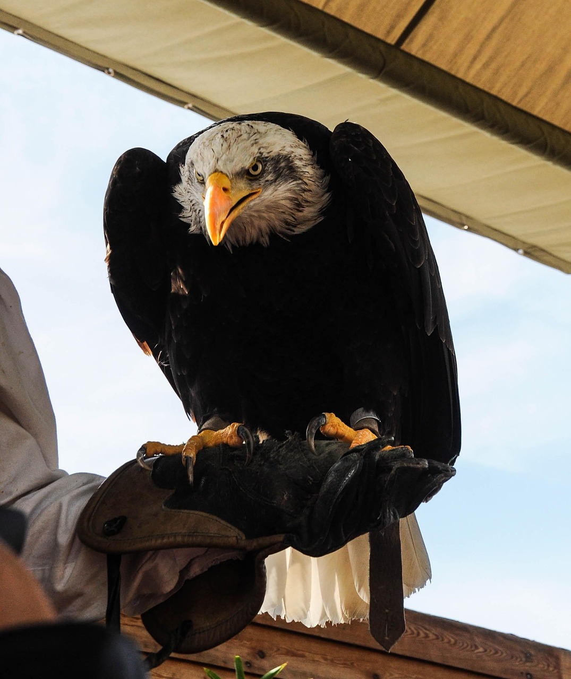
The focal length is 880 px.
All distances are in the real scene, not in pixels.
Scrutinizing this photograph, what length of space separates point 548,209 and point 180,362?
203cm

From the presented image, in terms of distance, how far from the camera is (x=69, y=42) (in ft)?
10.8

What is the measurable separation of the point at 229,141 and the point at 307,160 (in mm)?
285

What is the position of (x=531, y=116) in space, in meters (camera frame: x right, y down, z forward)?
(1.01, -0.92, 3.63)

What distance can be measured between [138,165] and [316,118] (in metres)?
1.15

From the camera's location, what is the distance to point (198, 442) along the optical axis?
2.16 meters

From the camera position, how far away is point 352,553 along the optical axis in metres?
2.66

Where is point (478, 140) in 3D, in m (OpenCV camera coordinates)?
(0.79, -0.81, 3.60)

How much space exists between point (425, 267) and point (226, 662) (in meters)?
1.46

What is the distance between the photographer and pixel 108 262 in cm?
288

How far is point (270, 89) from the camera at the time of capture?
11.5 ft

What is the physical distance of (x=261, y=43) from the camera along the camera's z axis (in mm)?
3189

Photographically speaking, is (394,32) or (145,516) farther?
(394,32)

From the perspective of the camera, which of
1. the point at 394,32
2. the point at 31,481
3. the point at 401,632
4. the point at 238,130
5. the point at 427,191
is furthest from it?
the point at 427,191

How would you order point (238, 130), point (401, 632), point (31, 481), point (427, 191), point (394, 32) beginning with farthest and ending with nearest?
point (427, 191), point (394, 32), point (238, 130), point (401, 632), point (31, 481)

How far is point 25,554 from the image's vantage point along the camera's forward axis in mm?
1386

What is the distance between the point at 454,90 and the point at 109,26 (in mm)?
1324

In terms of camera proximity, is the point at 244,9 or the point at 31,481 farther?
the point at 244,9

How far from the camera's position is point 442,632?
3.41 meters

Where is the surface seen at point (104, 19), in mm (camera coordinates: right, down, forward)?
(-646, -1141, 3148)

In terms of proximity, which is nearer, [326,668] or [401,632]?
[401,632]

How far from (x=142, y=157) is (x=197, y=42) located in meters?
0.67

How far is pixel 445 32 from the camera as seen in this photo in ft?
11.0
